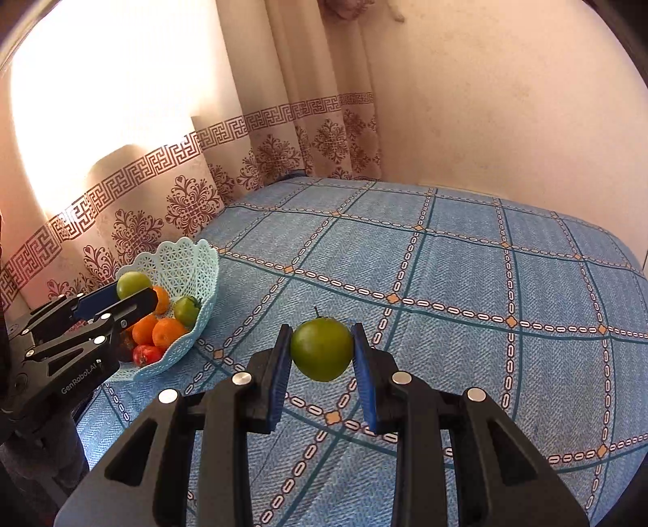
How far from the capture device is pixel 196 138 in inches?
15.08

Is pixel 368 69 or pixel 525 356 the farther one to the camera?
pixel 368 69

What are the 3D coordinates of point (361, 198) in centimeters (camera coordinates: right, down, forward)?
(6.8, -11.7, 41.1)

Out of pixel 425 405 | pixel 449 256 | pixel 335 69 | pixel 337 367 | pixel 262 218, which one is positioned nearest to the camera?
pixel 425 405

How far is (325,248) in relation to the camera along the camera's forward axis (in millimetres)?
315

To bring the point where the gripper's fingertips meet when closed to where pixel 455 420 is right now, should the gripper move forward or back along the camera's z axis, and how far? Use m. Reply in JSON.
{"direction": "back", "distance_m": 0.068}

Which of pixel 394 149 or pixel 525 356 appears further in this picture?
pixel 394 149

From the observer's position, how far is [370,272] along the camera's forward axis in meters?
0.274

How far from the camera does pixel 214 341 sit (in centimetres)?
23.4

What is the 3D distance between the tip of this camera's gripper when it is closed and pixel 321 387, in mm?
82

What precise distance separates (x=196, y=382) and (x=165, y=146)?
0.396 meters

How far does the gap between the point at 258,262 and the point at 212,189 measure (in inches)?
9.59

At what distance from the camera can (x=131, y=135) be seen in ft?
1.040

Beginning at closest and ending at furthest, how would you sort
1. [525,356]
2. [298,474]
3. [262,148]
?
[298,474] < [525,356] < [262,148]

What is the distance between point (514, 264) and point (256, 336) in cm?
30.2

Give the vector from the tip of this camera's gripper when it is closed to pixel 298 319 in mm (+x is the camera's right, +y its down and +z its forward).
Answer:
(-23, 14, 111)

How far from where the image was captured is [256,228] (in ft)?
1.269

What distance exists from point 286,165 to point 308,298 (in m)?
0.465

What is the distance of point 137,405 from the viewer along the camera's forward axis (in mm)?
175

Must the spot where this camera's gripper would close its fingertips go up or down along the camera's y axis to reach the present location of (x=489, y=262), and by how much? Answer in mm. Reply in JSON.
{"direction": "up", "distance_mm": 43}

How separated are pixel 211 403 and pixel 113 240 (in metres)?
0.447

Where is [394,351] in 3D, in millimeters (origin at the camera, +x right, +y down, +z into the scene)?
(62, 71, 198)

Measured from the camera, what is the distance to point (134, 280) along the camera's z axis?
0.145 metres

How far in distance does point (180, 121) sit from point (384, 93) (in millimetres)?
823

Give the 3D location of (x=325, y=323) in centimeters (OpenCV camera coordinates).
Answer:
(0.2, 2.5, 11.0)

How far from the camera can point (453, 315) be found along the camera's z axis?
0.209m

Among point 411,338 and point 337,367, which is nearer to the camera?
point 337,367
